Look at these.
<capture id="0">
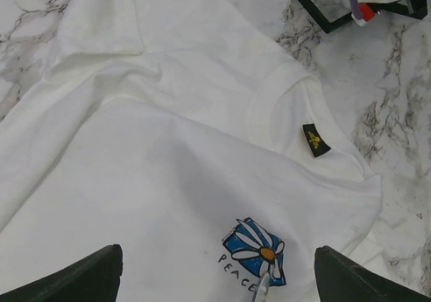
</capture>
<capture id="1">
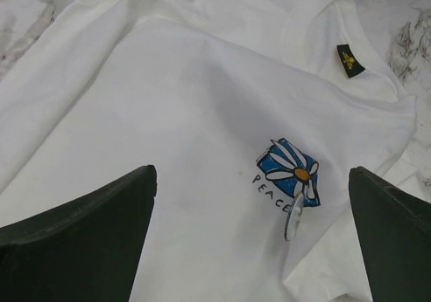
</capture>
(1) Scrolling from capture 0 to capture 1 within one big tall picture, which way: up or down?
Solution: down
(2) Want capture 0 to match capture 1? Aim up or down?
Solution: down
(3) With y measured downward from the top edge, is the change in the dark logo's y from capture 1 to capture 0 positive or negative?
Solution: positive
